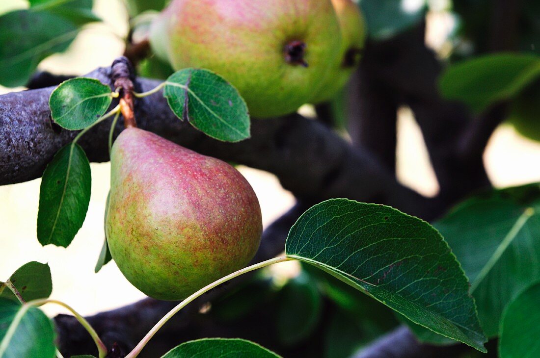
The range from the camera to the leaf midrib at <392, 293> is 29.5 centimeters.
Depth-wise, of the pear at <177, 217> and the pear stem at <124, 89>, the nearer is the pear.
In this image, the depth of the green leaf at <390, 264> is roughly 29.9 centimeters.
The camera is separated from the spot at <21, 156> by 31.9 centimeters.
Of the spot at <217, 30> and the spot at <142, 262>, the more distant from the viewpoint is the spot at <217, 30>.
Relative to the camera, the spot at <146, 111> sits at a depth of 37.6 centimeters.
